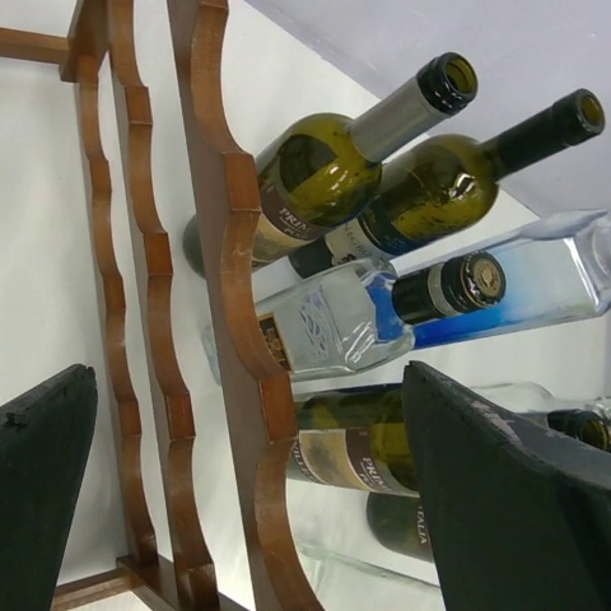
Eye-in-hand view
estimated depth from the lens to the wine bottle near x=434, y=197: 39.3 centimetres
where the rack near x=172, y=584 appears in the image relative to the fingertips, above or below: Below
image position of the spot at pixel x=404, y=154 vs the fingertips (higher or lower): Higher
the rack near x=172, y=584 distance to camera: 32.9 centimetres
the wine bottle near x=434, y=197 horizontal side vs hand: Right
